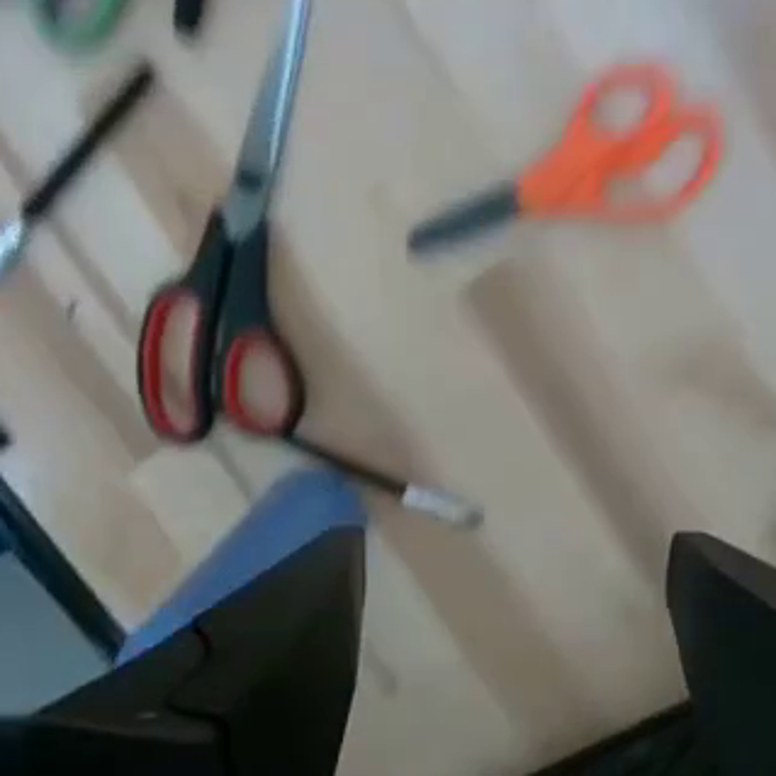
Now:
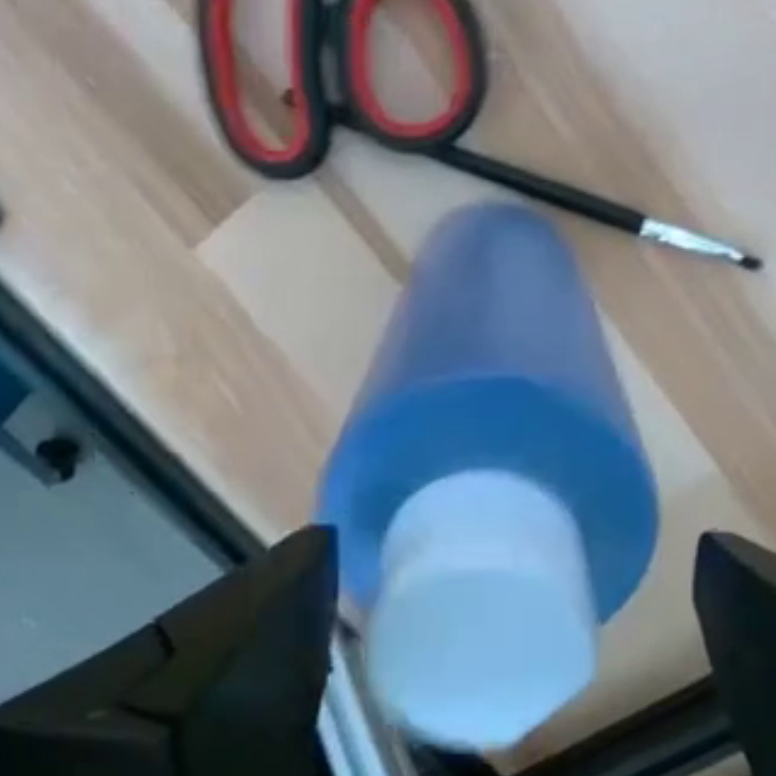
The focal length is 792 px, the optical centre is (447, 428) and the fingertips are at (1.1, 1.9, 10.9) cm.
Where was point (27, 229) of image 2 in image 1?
[24, 452]
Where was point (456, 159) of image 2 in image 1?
[293, 440]
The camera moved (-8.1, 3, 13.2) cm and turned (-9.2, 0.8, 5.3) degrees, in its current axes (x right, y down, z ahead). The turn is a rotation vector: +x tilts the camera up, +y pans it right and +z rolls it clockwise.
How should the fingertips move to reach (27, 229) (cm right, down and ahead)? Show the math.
Match in image 1: (24, 452)
Lens distortion: small
Corrected for the turn = (24, 452) rotated by (9.2, -0.8, -5.3) degrees = (6, 364)
Parallax in y = 364 - 229 = 135 px
Pixels from centre = 364 - 428 = -64 px
Depth = (focal length * move down - pixels from centre * move ahead) / parallax = (792 * 3 - (-64) * 13.2) / 135 = (2376 - (-844.8)) / 135 = 3220.8 / 135 = 23.9 cm
Right of the camera = (x - centre x) * depth / focal length = (27 - 447) * 23.9 / 792 = -12.7 cm
Down from the camera = (y - centre y) * depth / focal length = (229 - 428) * 23.9 / 792 = -6.0 cm
From the fingertips = (right, down, depth) - fingertips = (-12.7, -6.0, 23.9) - (1.1, 1.9, 10.9) = (-13.8, -7.9, 13.0) cm
Between the fingers? no
